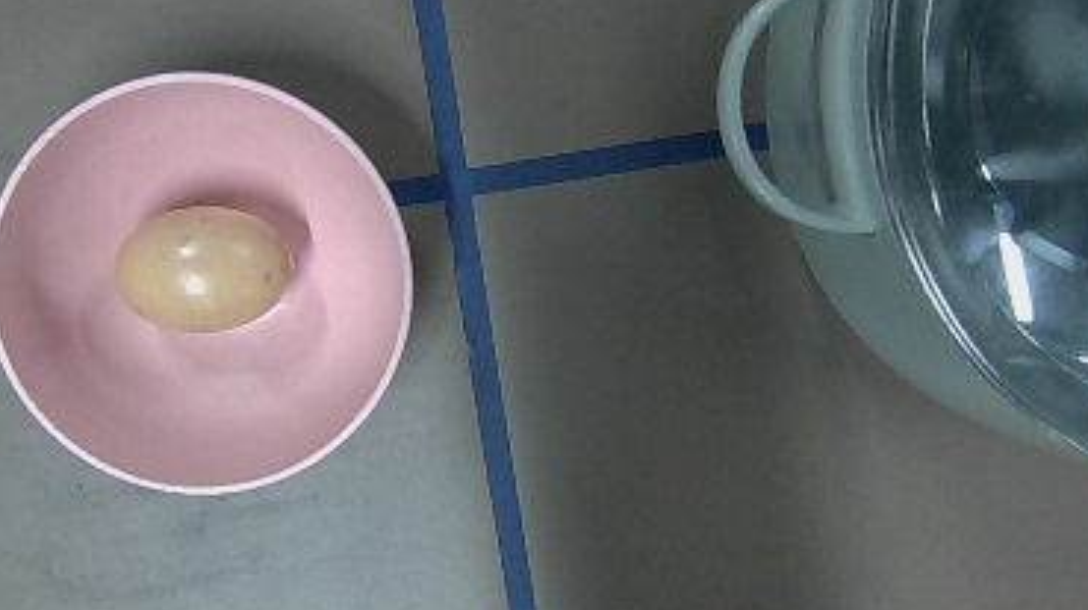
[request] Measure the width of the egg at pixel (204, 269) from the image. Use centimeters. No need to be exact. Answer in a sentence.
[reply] The egg at pixel (204, 269) is roughly 6 centimeters across.
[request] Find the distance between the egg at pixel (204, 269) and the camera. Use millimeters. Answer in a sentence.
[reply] The camera is separated from the egg at pixel (204, 269) by 438 millimeters.
